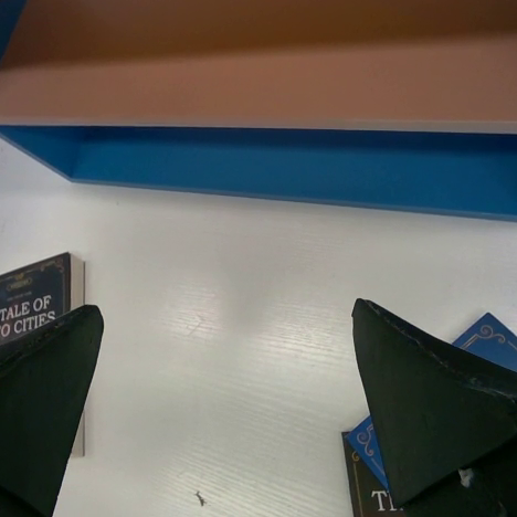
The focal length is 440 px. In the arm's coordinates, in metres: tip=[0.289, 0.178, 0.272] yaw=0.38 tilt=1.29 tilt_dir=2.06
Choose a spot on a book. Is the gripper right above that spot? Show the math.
Book: pixel (23, 298)
Going straight down, the gripper lands at: (345, 386)
Error right in the picture ≈ -0.342 m
Error up in the picture ≈ 0.108 m
Picture right, in the arm's axes = (cos(yaw), sin(yaw)) = (cos(0.38), sin(0.38)) = (0.929, 0.371)
Picture up, in the arm's axes = (-sin(yaw), cos(yaw)) = (-0.371, 0.929)
Move = error right × picture right + error up × picture up = -0.342 × (0.929, 0.371) + 0.108 × (-0.371, 0.929) = (-0.358, -0.027) m
Goal = tip + move = (0.289, 0.178) + (-0.358, -0.027) = (-0.069, 0.151) m
Length of the move = √((-0.358)² + (-0.027)²) = 0.359 m
Lined up (within 0.02 m)? 0.359 ≥ 0.02, so no
